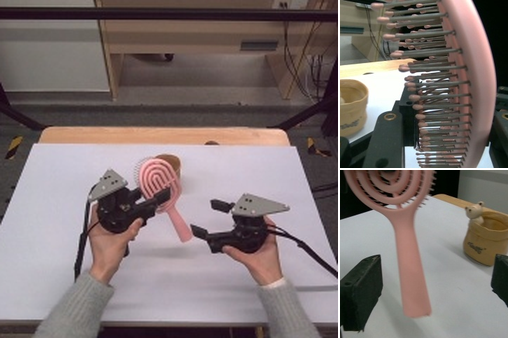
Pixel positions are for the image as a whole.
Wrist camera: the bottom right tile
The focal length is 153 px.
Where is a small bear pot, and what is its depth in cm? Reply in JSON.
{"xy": [488, 238], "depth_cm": 24.9}
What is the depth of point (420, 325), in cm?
20.6
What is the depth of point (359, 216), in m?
0.511
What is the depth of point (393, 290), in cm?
25.7
